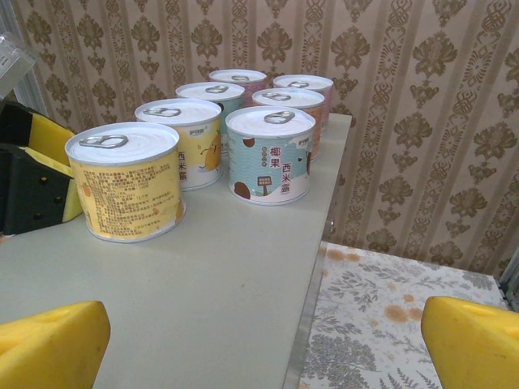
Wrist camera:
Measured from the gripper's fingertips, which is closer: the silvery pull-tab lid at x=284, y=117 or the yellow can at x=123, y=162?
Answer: yellow can
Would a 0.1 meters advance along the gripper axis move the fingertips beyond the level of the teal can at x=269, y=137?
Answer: no
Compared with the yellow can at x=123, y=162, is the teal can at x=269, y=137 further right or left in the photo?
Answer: right
